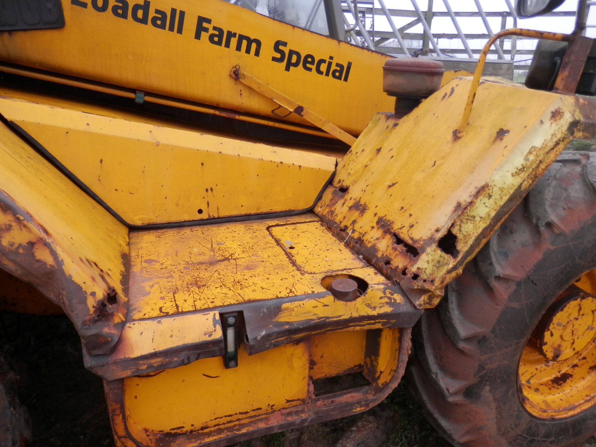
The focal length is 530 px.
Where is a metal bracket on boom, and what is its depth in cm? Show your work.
Pixel: (290, 104)
Edge pixels: (232, 69), (354, 142)
Apparent span = sqrt((354 - 232)**2 + (142 - 69)**2) = 142 px
Real span ~ 60.0 cm
Depth = focal length * real span / apparent span = 530 * 60.0 / 142 = 223.9 cm
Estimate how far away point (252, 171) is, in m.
1.90
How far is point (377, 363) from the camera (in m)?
1.62
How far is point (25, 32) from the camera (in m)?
1.80
